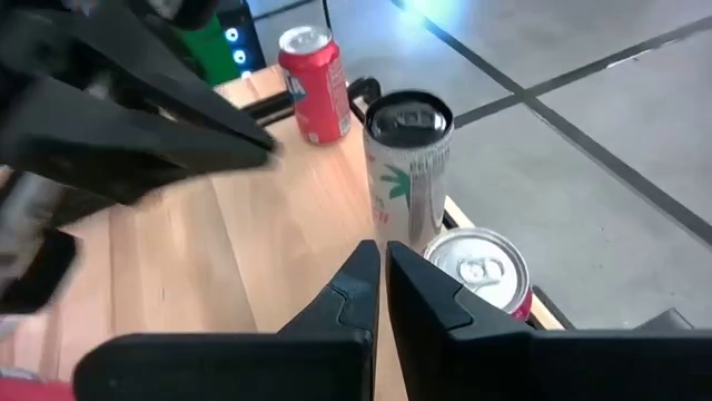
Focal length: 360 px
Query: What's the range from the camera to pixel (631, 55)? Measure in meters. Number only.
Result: 1.821
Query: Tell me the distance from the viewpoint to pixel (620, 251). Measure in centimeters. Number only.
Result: 120.4
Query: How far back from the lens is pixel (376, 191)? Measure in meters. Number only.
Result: 0.248
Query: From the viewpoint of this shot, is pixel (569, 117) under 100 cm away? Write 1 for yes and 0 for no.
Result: 0
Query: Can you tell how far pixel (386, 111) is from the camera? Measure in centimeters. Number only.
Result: 22.7
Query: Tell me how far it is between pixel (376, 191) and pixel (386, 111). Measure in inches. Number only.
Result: 2.1
